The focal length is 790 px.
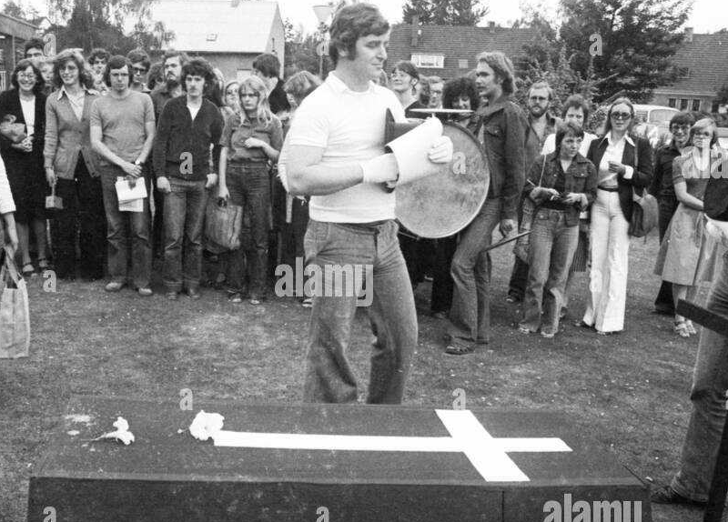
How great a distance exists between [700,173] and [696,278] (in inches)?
43.2

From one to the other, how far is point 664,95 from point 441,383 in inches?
2465

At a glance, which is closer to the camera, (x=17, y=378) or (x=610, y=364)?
(x=17, y=378)

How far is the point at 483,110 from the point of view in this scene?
7.03 meters

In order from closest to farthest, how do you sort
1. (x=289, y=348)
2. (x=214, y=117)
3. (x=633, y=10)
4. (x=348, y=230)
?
(x=348, y=230) → (x=289, y=348) → (x=214, y=117) → (x=633, y=10)

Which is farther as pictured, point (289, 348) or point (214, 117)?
point (214, 117)

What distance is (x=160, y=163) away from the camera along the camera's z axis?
322 inches

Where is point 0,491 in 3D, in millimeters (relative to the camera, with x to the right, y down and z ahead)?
(-1867, 1181, 3889)

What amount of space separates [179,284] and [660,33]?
35303mm

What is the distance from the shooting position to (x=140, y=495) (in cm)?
219

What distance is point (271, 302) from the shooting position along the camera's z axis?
8483 millimetres

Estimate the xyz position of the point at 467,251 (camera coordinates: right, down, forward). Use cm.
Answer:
(91, -8, 709)

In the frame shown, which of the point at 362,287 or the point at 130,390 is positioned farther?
the point at 130,390

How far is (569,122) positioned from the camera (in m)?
7.77

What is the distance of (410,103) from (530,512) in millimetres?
7850

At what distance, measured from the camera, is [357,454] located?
2.54m

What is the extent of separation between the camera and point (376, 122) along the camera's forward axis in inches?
153

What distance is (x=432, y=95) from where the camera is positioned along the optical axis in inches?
458

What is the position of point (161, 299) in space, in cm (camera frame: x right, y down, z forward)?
(-213, 41, 821)

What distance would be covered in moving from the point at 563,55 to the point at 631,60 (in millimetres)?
18967

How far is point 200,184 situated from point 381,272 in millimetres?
4726

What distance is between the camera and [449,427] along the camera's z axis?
290cm

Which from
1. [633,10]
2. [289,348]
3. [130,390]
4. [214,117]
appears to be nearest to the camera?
[130,390]
